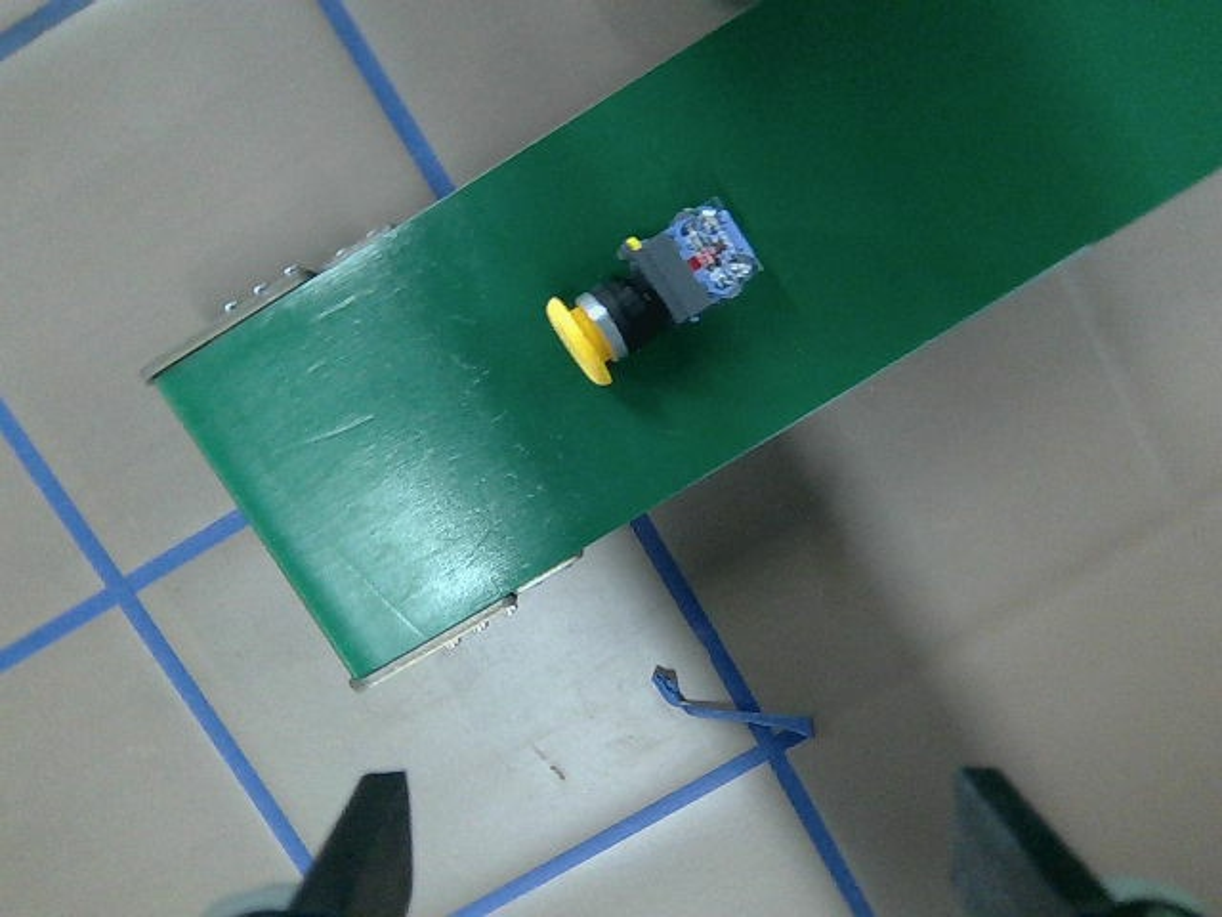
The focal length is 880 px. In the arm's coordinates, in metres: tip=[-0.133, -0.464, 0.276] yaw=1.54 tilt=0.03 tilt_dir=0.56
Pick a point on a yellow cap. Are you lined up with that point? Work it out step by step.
Yellow cap: pixel (587, 344)
Going straight down, the gripper lands at: (631, 503)
Offset right in the image ≈ -0.019 m
Offset up in the image ≈ 0.078 m
Image right, in the arm's axes = (cos(yaw), sin(yaw)) = (cos(1.54), sin(1.54)) = (0.031, 1.000)
Image up, in the arm's axes = (-sin(yaw), cos(yaw)) = (-1.000, 0.031)
Move = offset right × image right + offset up × image up = -0.019 × (0.031, 1.000) + 0.078 × (-1.000, 0.031) = (-0.079, -0.017) m
Target = tip + move = (-0.133, -0.464) + (-0.079, -0.017) = (-0.212, -0.481) m
Distance to move = √((-0.079)² + (-0.017)²) = 0.081 m
Lined up (within 0.02 m)? 0.081 ≥ 0.02, so no
